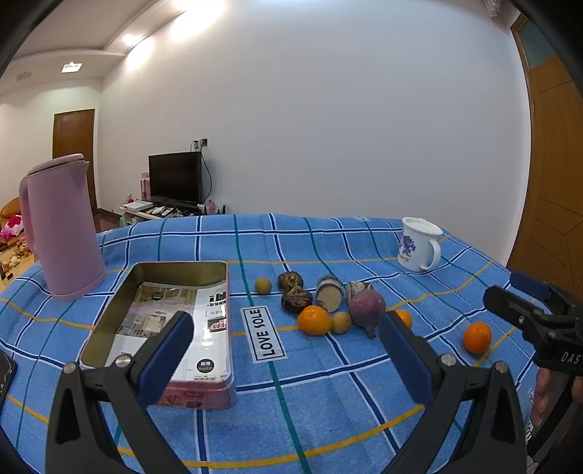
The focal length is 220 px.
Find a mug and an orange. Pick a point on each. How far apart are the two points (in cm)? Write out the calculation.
Mug: pixel (419, 251), depth ≈ 40.4 cm
Orange: pixel (314, 319), depth ≈ 24.8 cm
Gap in the image plane ≈ 25.8 cm
Depth gap = 40.4 − 24.8 = 15.6 cm
Distance = √(gap in the image plane² + depth gap²) = √(25.8² + 15.6²) = 30.1 cm
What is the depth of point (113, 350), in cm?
18.1
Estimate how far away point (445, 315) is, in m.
0.278
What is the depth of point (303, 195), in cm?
147.3
